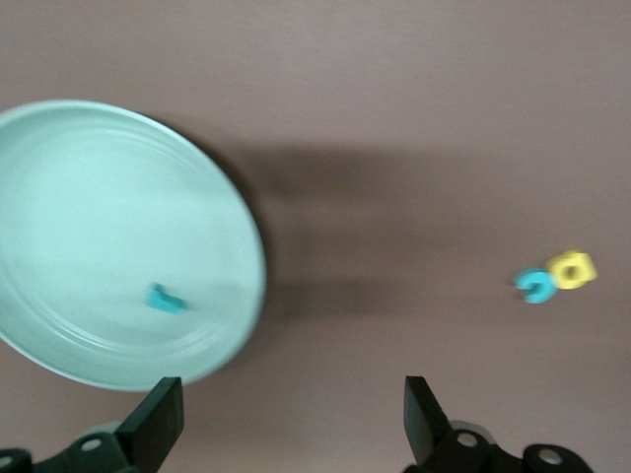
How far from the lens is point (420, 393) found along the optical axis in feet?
0.434

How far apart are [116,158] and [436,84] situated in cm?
20.3

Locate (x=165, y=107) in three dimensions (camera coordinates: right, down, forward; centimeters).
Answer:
(-9.4, -8.1, 23.3)

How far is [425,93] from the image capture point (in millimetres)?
228

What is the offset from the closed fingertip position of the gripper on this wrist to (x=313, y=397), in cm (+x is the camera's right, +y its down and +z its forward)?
(0.6, 6.5, 14.6)

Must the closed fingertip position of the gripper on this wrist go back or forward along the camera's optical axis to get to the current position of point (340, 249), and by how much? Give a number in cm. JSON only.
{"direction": "forward", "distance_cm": 10.0}

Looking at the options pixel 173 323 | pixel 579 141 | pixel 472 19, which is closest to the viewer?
pixel 472 19

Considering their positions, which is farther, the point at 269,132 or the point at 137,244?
the point at 137,244

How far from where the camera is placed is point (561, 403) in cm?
31.1

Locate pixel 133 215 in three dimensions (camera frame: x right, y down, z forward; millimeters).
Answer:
(-124, -17, 254)

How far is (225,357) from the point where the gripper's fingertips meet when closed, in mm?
113

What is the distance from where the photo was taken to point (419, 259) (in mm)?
266

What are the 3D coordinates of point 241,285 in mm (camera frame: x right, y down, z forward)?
(-53, 30, 260)

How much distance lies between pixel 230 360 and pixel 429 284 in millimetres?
162

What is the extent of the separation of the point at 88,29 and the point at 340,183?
0.172m

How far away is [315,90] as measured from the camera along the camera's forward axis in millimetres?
228

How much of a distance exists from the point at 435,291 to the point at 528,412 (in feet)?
0.476

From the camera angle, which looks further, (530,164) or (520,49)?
(530,164)

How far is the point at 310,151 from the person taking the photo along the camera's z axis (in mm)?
241

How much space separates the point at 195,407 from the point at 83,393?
92 millimetres

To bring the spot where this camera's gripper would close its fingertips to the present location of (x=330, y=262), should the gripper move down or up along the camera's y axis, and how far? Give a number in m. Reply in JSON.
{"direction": "up", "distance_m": 0.047}

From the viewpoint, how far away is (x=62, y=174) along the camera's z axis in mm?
245

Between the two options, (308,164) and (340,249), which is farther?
(340,249)

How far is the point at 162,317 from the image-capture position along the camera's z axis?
0.917 ft

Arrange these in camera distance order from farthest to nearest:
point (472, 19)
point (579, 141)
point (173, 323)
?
1. point (173, 323)
2. point (579, 141)
3. point (472, 19)

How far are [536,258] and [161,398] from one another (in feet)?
0.821

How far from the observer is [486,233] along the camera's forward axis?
259 mm
